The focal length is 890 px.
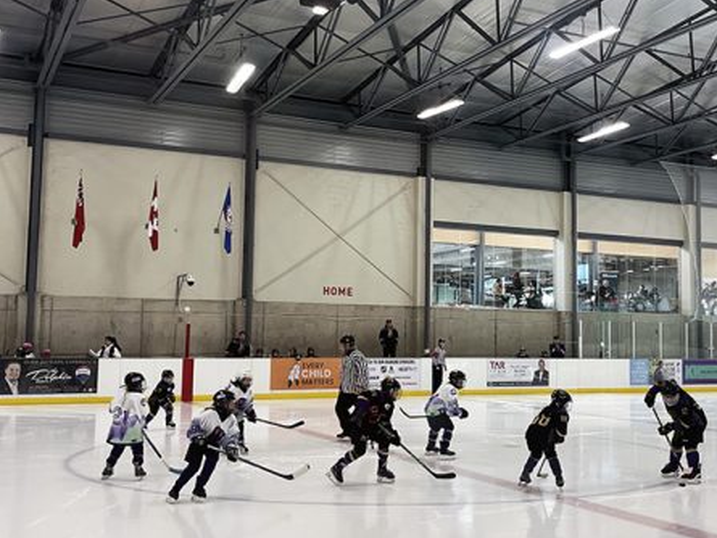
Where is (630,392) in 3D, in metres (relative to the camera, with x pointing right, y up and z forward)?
(8.25, -3.74, 26.42)

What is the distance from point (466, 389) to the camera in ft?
80.3

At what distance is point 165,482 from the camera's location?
9450 millimetres

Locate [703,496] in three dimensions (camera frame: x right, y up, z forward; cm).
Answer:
(342, -227, 863)

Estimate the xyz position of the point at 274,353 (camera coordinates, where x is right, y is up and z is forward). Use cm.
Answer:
(-227, -231, 2460)

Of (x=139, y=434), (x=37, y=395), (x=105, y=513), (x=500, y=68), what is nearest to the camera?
(x=105, y=513)

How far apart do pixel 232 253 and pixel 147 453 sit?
47.8ft

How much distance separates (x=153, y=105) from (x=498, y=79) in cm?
1004

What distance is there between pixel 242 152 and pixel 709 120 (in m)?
15.6

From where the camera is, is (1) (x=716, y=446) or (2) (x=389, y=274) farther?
(2) (x=389, y=274)

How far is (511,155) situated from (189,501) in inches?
934

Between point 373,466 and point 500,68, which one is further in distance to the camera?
point 500,68

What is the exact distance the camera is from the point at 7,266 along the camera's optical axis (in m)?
23.9

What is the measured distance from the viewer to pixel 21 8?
70.3 ft

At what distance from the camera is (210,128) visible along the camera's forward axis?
1035 inches

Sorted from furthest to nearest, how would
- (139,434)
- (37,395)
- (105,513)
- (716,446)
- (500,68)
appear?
(500,68), (37,395), (716,446), (139,434), (105,513)

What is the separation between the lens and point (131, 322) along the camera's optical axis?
24834 mm

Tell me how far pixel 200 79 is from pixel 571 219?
13396mm

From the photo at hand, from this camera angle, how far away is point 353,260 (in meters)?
27.6

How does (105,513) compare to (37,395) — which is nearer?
(105,513)

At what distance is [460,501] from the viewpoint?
8.38 m

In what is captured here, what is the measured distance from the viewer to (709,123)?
29815 millimetres

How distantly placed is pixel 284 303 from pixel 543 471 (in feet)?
54.8
